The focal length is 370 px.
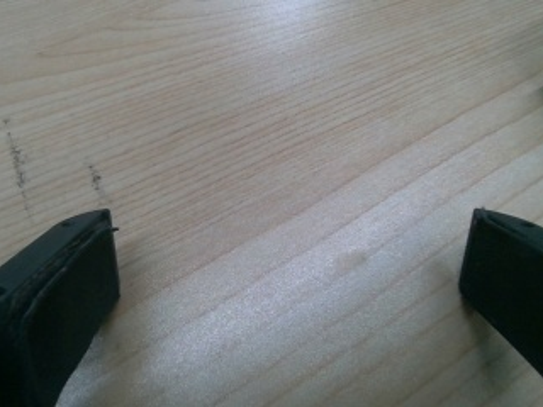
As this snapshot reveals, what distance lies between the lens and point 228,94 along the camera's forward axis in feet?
0.420

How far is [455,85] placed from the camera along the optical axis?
5.24 inches

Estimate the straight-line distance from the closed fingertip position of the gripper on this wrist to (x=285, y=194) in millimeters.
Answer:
11

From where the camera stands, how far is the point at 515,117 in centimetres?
12.7

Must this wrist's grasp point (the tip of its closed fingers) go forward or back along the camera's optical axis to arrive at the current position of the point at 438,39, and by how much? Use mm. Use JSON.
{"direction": "forward", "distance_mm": 30}

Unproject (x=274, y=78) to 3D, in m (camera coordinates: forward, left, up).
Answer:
(0.132, -0.001, 0.045)

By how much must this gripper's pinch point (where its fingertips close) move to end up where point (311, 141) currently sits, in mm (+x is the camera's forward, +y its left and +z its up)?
(6, -10, 28)

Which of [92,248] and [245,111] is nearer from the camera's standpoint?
[92,248]

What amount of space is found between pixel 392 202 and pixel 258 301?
4.9 centimetres

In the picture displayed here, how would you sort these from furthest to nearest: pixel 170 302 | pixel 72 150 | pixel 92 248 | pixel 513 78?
pixel 513 78 > pixel 72 150 > pixel 170 302 > pixel 92 248

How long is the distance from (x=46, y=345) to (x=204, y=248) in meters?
0.049

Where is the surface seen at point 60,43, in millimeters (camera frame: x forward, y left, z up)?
(137, 82, 62)

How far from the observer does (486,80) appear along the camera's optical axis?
0.135m

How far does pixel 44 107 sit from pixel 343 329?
4.74 inches

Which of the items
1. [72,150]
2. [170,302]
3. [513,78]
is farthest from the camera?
[513,78]

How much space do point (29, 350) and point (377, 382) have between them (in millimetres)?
74

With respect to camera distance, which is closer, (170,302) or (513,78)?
(170,302)

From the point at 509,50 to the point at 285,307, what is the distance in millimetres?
128

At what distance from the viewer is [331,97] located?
0.423 ft

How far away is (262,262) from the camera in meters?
0.101

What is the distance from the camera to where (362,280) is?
0.100m

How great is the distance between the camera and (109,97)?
12.6cm

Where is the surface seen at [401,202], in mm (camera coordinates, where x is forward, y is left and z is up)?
(111, -38, 0)

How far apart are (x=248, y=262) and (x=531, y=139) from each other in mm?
100

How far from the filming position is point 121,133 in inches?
4.68

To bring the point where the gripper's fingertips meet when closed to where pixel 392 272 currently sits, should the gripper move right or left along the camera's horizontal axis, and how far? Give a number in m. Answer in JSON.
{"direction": "right", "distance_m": 0.030}

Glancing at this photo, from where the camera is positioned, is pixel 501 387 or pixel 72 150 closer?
pixel 501 387
